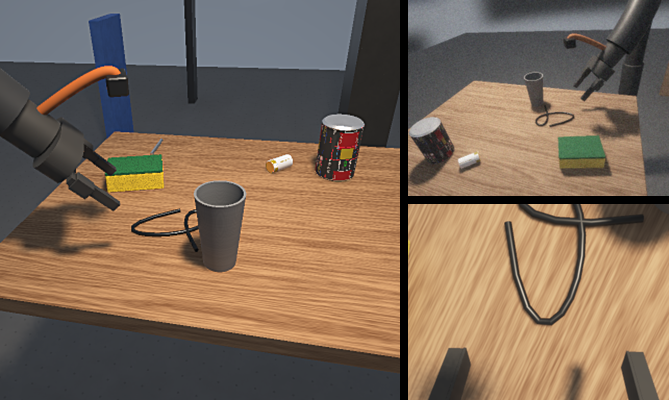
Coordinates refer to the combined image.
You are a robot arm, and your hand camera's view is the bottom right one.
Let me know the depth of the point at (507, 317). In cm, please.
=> Looks like 23.1 centimeters.
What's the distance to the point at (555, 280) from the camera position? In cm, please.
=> That's 22.7 centimeters.
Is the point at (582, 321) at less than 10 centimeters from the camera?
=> Nope
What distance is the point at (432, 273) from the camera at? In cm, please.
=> 24.1 centimeters.
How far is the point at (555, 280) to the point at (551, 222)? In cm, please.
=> I get 4.8 centimeters.
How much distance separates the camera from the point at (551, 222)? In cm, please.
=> The depth is 22.5 centimeters.
